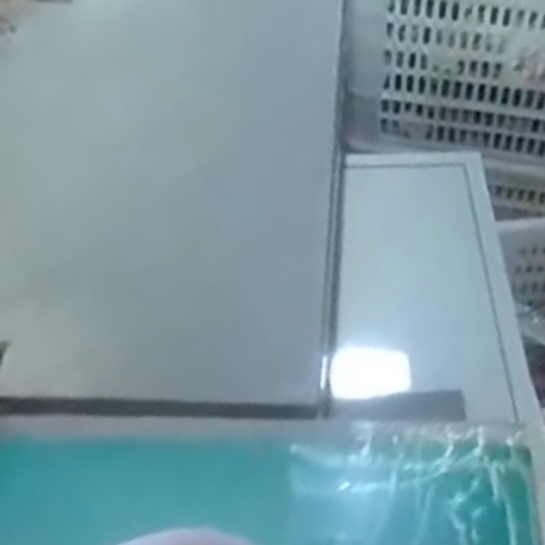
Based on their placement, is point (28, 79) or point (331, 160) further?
point (28, 79)

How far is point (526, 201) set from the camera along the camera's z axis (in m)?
1.221

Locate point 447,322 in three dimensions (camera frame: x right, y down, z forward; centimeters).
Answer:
(17.1, 4.9, 84.3)

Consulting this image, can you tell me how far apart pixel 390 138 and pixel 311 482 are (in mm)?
817

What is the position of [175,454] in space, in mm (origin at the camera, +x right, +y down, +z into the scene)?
(-48, 92, 461)

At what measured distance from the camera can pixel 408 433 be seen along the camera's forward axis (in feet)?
1.515

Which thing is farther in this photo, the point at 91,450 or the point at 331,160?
the point at 331,160

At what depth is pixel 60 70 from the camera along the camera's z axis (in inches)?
26.25

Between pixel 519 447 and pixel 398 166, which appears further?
pixel 398 166

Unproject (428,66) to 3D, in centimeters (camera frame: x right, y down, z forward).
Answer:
(20.1, -26.7, 110.2)

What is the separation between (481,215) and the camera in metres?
0.893

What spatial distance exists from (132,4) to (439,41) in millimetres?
486

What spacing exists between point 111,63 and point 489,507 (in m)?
0.426

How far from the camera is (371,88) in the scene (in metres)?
1.150

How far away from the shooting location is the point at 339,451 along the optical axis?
1.488 ft

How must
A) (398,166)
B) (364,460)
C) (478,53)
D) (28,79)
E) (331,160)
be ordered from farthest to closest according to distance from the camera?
(478,53), (398,166), (28,79), (331,160), (364,460)

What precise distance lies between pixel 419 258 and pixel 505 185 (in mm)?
398

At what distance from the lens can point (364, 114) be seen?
3.876ft

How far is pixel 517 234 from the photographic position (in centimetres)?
116.0

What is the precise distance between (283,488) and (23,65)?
39.7cm

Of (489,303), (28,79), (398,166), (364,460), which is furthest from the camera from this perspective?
(398,166)

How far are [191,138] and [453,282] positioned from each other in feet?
1.153

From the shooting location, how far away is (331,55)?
2.109ft
